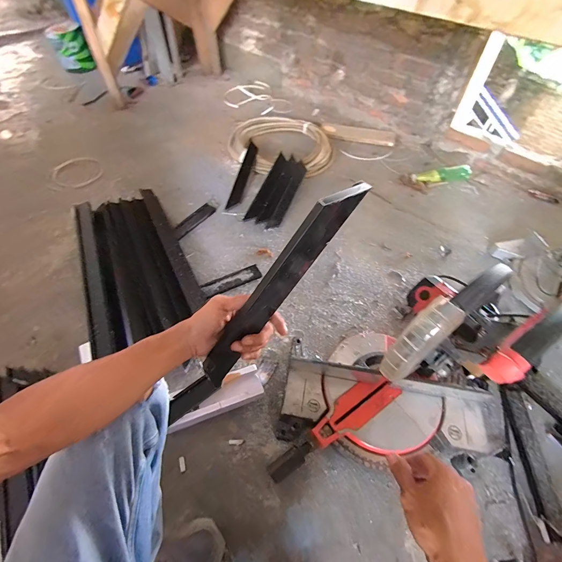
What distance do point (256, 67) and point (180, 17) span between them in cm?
41.7

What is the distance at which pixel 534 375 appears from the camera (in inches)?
30.77

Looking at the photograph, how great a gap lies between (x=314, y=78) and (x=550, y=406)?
1.60 meters

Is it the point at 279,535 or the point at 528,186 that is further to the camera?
the point at 528,186

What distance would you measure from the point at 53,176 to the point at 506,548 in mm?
1732

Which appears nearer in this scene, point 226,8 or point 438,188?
point 438,188

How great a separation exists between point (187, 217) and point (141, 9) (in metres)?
1.02

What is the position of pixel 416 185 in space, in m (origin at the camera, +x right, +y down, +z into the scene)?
(0.539, -0.377, 1.219)

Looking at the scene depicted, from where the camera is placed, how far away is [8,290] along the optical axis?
925 mm

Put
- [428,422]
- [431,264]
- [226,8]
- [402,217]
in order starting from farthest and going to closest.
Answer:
[226,8] > [402,217] > [431,264] > [428,422]

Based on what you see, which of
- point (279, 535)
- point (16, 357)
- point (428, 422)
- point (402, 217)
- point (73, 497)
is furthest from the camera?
point (402, 217)

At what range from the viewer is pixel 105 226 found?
3.329 feet

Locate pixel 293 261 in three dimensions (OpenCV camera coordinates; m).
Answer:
(0.016, -0.024, 0.388)

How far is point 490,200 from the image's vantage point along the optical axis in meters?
1.21

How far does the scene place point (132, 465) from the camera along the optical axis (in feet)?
1.37

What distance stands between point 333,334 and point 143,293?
1.770 feet

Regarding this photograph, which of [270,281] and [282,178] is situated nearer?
[270,281]

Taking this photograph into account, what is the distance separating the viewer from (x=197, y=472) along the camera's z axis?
656 millimetres

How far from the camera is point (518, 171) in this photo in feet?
3.87

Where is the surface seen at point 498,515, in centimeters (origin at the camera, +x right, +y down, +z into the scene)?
(44.2, 47.6, 62.4)

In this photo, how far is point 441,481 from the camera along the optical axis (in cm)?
34.8

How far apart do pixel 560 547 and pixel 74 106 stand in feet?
7.53

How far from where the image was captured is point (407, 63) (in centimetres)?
120.4
